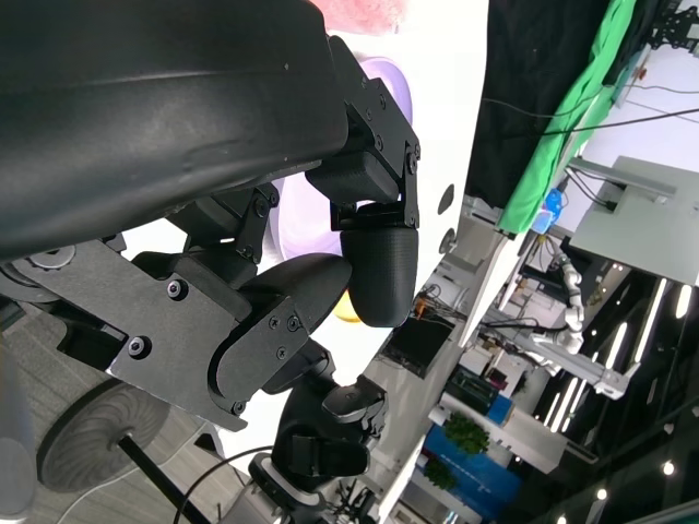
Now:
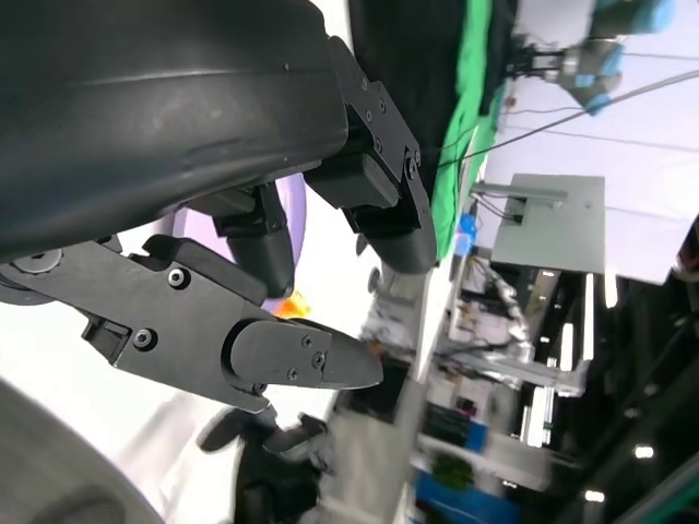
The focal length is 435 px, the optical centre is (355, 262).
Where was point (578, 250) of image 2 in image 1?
[671, 254]
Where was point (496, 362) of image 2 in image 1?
[542, 346]
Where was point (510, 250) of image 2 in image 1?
[592, 237]
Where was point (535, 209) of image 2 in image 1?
[633, 199]
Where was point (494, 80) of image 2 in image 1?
[632, 44]
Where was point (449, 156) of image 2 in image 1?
[559, 125]
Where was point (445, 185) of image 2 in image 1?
[544, 155]
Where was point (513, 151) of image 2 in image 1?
[626, 132]
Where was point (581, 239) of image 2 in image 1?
[678, 243]
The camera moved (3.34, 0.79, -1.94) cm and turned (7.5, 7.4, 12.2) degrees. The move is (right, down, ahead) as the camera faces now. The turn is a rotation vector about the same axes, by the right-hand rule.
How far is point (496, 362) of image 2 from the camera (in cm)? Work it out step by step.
In image 1: (542, 346)
Lens distortion: small
With the camera's turn undone = (542, 346) rotated by (-7.5, -7.4, -12.2) degrees = (502, 366)
Shift in x = 502 - 496 = 6 px, too small to triangulate
Estimated depth ≈ 256.7 cm
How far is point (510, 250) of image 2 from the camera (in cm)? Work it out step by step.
In image 1: (592, 237)
Lens distortion: small
With the camera's turn undone = (592, 237) rotated by (-7.5, -7.4, -12.2) degrees = (519, 253)
Shift in x = 519 - 510 = 9 px, too small to triangulate
Estimated depth ≈ 155.5 cm
